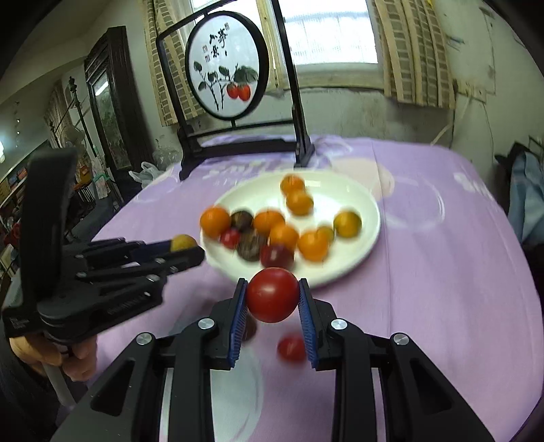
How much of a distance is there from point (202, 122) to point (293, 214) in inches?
46.61

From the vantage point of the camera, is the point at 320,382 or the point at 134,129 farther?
the point at 134,129

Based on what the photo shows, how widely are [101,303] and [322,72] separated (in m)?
1.117

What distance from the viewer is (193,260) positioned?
167mm

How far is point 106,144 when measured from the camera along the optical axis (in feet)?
4.208

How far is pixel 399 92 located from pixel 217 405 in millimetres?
962

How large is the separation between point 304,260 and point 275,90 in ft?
3.292

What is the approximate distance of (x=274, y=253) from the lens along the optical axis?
0.736ft

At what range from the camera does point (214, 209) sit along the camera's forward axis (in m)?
0.275

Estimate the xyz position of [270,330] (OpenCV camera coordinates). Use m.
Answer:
(-0.002, 0.102, 0.202)

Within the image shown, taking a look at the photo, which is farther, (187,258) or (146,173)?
(146,173)

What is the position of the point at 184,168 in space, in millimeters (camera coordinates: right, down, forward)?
(-259, -186, 552)

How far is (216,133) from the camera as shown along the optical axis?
0.497 m

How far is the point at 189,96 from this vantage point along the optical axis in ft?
3.140

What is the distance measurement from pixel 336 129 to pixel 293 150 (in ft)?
2.153

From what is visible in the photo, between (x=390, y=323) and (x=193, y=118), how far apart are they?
1450 millimetres

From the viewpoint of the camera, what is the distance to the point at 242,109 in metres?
0.415

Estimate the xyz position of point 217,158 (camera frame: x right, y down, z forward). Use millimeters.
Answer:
(-168, -221, 594)

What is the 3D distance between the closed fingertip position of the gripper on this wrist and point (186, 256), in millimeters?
80

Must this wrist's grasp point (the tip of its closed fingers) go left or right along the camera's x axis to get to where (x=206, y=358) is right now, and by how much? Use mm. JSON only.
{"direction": "left", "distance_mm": 24}

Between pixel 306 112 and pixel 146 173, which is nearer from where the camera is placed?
pixel 306 112

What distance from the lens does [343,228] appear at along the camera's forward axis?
0.823 ft

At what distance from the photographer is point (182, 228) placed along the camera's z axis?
1.189 feet

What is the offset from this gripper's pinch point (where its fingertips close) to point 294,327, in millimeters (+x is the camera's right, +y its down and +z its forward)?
(21, 62, 71)

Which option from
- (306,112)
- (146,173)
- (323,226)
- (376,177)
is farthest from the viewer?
(146,173)

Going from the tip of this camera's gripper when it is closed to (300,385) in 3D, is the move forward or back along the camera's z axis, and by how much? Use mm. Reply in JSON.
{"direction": "forward", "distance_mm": 23}

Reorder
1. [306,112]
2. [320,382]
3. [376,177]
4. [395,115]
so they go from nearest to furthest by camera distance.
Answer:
[320,382] → [376,177] → [395,115] → [306,112]
